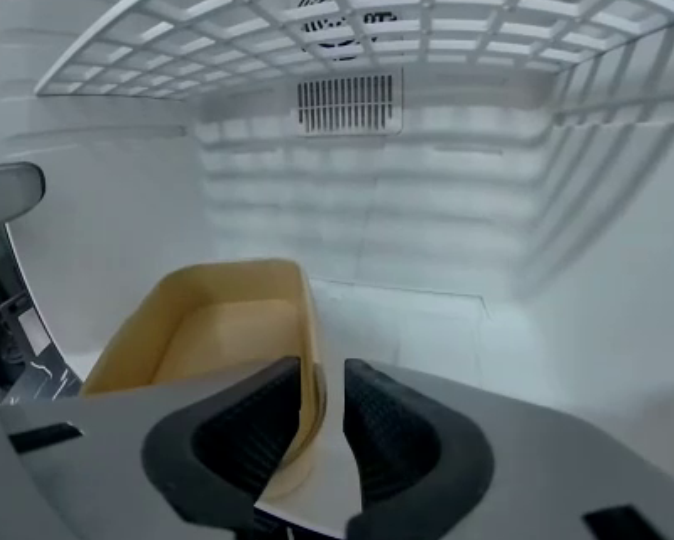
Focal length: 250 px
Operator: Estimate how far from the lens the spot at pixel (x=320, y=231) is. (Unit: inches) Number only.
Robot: 10.2
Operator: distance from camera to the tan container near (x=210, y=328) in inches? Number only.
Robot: 7.1
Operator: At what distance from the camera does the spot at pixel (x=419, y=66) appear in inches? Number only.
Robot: 6.4
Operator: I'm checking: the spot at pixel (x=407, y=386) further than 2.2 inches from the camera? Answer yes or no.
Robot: Yes.
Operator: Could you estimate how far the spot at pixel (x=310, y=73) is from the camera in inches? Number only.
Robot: 7.1
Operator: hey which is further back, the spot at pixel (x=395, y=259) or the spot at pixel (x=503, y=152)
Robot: spot at pixel (x=395, y=259)
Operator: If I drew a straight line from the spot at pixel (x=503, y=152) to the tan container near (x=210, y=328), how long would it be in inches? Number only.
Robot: 10.7
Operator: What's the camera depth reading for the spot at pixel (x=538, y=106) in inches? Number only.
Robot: 6.0
